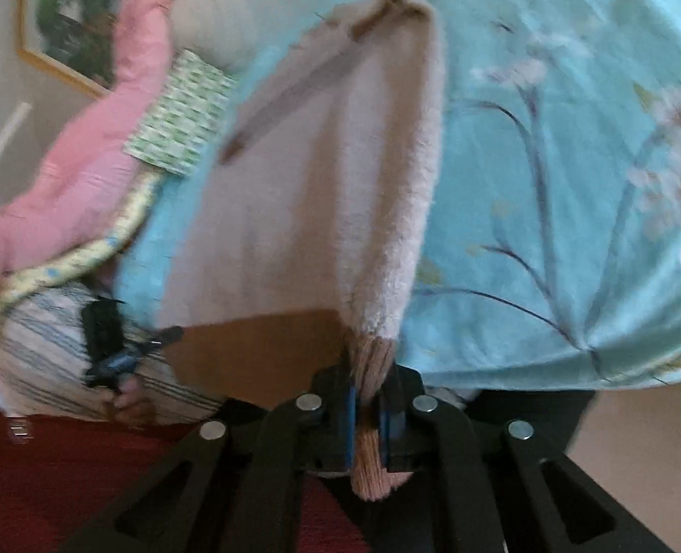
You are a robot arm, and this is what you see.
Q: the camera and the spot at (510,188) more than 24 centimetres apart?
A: no
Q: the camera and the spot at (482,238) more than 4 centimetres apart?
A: yes
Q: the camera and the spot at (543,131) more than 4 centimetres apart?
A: yes
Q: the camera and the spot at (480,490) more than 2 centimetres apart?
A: yes
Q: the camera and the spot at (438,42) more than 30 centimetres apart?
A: no
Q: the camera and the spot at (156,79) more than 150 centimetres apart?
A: no
